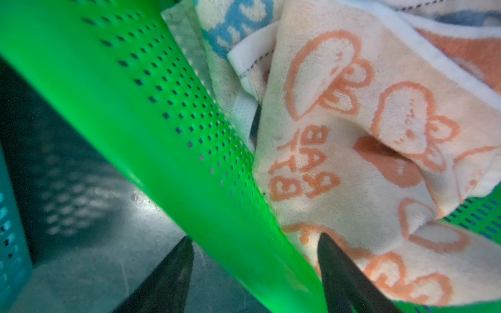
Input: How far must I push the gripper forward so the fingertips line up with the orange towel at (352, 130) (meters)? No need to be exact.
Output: about 0.05 m
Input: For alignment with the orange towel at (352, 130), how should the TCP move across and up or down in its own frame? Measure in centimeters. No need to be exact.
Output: right: 7 cm, up: 4 cm
